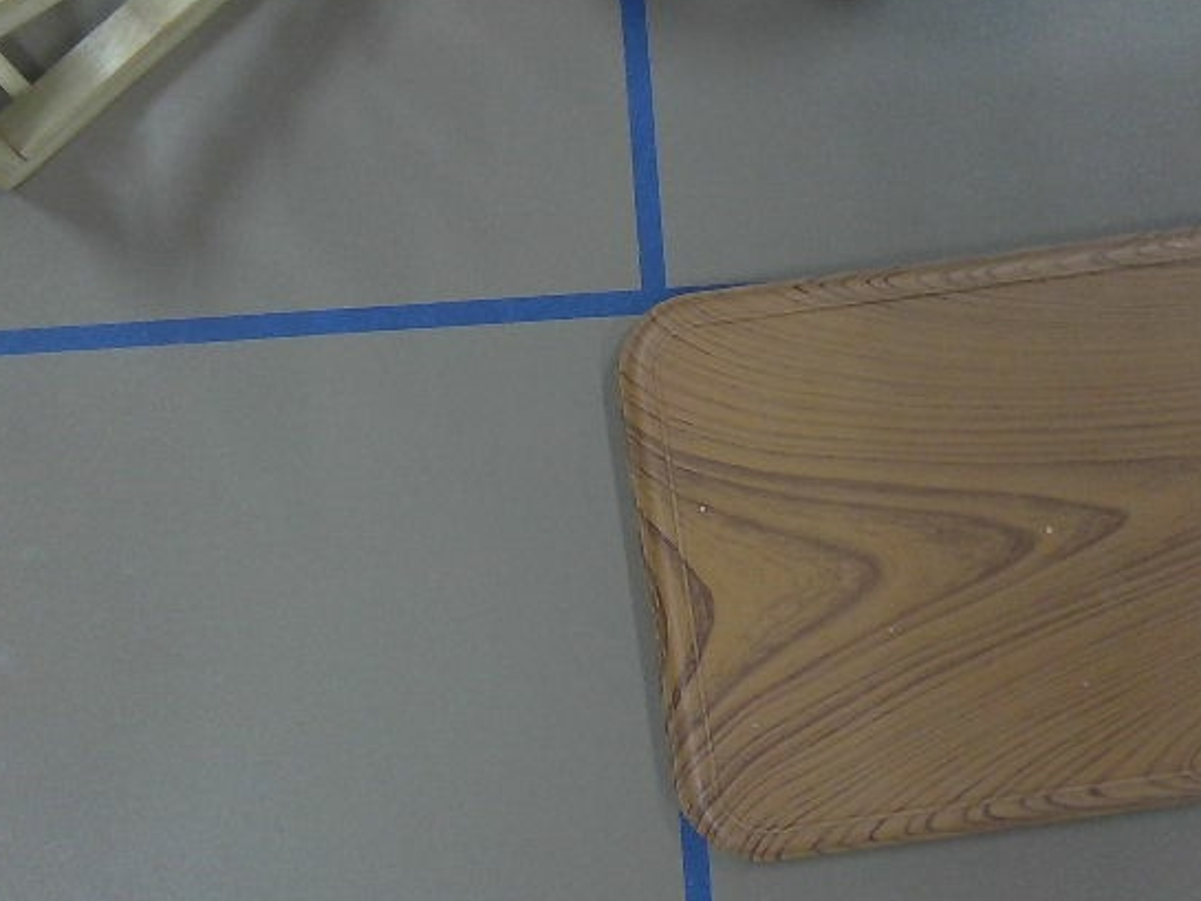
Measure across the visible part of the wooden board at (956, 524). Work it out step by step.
True size ~ 21.3 cm
Opposite edges: (923, 269), (997, 830)
Apparent size = sqrt((997 - 923)**2 + (830 - 269)**2) = 566 px
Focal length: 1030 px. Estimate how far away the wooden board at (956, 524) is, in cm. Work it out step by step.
Distance from the camera = focal length * true size / apparent size = 1030 * 21.3 / 566 = 38.8 cm
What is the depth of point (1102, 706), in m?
0.38
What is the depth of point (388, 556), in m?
0.40
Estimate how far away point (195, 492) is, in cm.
40.3
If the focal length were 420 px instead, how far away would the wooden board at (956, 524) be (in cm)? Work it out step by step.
Distance from the camera = focal length * true size / apparent size = 420 * 21.3 / 566 = 15.8 cm
